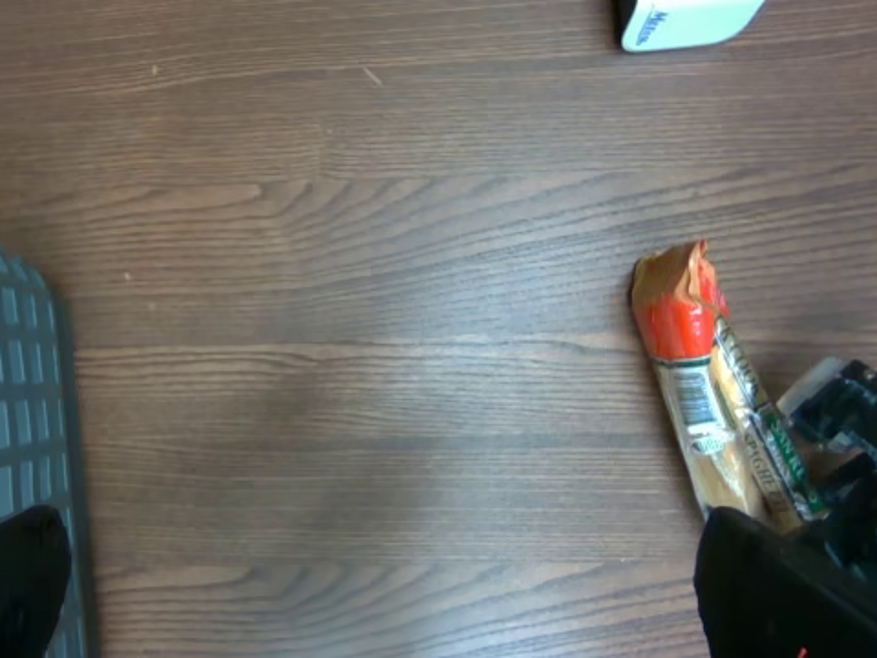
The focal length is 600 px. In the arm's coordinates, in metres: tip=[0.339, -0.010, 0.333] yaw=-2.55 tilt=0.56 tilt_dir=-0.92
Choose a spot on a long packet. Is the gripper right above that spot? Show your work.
Long packet: at (742, 459)
Spot straight below the gripper: (385, 424)
Gap right in the picture ≈ 0.233 m
Gap up in the picture ≈ -0.018 m
Picture right, in the arm's axes = (cos(yaw), sin(yaw)) = (cos(-2.55), sin(-2.55)) = (-0.830, -0.558)
Picture up, in the arm's axes = (-sin(yaw), cos(yaw)) = (0.558, -0.830)
Move = gap right × picture right + gap up × picture up = 0.233 × (-0.830, -0.558) + (-0.018) × (0.558, -0.830) = (-0.203, -0.115) m
Goal = tip + move = (0.339, -0.010) + (-0.203, -0.115) = (0.136, -0.125) m
Distance to move = √((-0.203)² + (-0.115)²) = 0.233 m
Lined up (within 0.02 m)? 0.233 ≥ 0.02, so no
